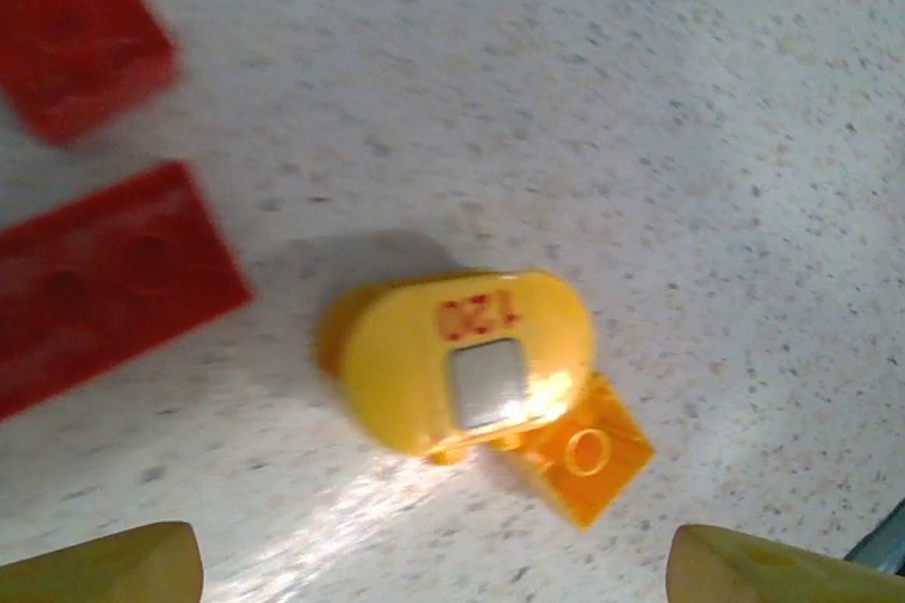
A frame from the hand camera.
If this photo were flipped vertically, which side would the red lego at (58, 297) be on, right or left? Left.
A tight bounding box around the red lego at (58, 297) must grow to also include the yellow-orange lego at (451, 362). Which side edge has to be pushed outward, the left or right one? Right.
